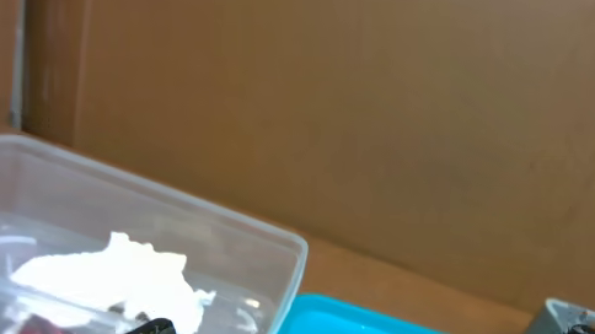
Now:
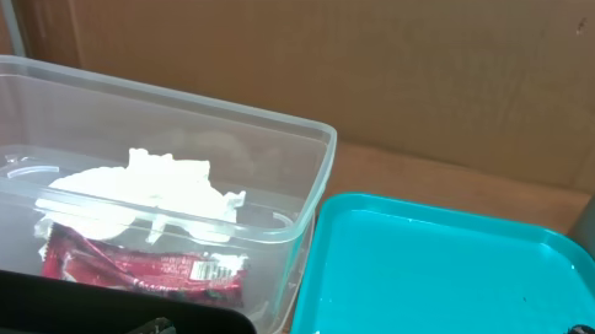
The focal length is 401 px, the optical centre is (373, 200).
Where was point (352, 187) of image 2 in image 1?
[315, 287]
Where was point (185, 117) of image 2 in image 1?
[171, 211]
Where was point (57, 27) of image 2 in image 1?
[62, 94]
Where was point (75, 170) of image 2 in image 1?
[53, 244]
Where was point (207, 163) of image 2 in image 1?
[183, 258]
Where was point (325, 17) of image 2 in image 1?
[313, 128]
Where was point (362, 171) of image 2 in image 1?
[325, 269]
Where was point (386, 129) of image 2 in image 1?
[354, 230]
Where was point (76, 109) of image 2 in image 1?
[70, 189]
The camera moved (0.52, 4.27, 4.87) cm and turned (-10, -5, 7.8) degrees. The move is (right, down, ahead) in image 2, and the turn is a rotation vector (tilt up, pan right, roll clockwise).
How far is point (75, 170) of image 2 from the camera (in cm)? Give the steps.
Match in image 1: (53, 244)
Lens distortion: small
Corrected for the turn = (53, 244) rotated by (10, 5, -7.8) degrees = (114, 211)
Shift in y = 211 − 170 = 41 px
Pixels from centre = 211 − 200 = 11 px
Depth = (focal length × move down − pixels from centre × move ahead) / shift = (401 × 4.27 − 11 × 4.87) / 41 = (1712.27 − 53.57) / 41 = 1658.7 / 41 = 40.5 cm
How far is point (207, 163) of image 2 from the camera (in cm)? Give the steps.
Match in image 1: (183, 258)
Lens distortion: small
Corrected for the turn = (183, 258) rotated by (10, 5, -7.8) degrees = (231, 209)
Shift in y = 209 − 163 = 46 px
Pixels from centre = 209 − 200 = 9 px
Depth = (focal length × move down − pixels from centre × move ahead) / shift = (401 × 4.27 − 9 × 4.87) / 46 = (1712.27 − 43.83) / 46 = 1668.44 / 46 = 36.3 cm
